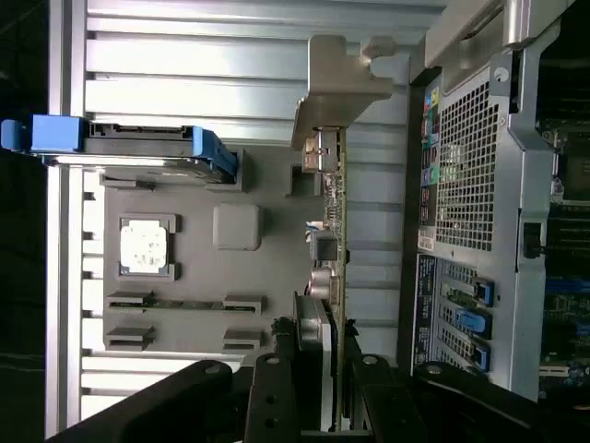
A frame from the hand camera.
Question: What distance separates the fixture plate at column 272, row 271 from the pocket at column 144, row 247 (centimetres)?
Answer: approx 12.4 cm

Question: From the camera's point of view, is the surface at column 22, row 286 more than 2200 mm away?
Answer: No

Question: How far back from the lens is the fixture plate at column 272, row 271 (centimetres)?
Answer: Estimated at 36.2 cm.

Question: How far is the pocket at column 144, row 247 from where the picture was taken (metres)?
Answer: 0.343 m.

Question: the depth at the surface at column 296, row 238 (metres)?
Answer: Depth: 0.361 m.

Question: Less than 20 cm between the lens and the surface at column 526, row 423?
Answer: Yes

